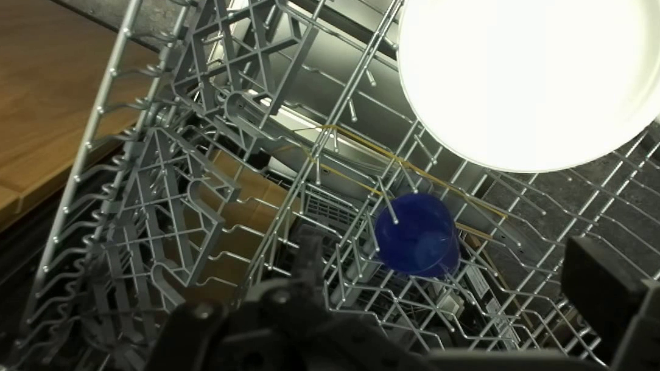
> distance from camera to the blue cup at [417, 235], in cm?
Roughly 41.1 centimetres
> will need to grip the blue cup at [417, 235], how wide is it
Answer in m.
Roughly 0.075 metres
